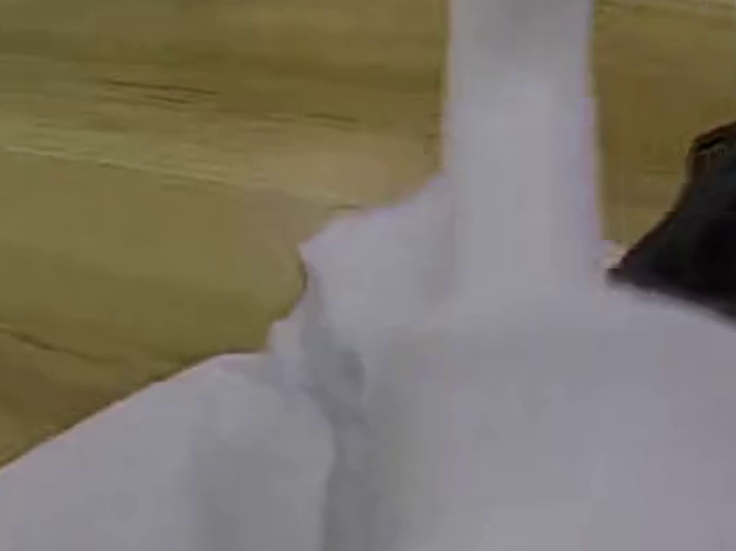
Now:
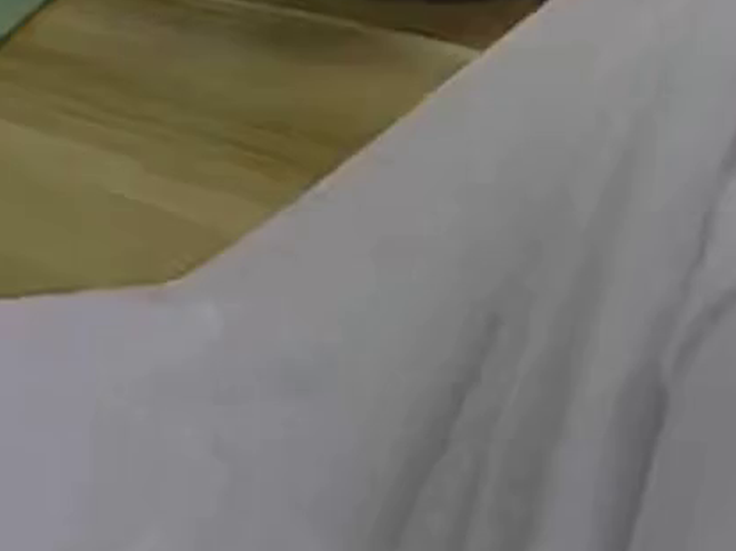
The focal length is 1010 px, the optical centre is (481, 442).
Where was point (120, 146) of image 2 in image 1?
[33, 109]
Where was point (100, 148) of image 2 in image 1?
[15, 115]
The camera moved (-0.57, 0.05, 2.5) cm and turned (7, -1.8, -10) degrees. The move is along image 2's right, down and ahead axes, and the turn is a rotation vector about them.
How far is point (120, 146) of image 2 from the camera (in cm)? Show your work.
Match in image 1: (33, 109)
Lens distortion: too large to triangulate
Depth by eye ~ 50.8 cm
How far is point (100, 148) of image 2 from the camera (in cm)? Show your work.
Match in image 1: (15, 115)
Lens distortion: too large to triangulate
Depth by eye ~ 51.0 cm
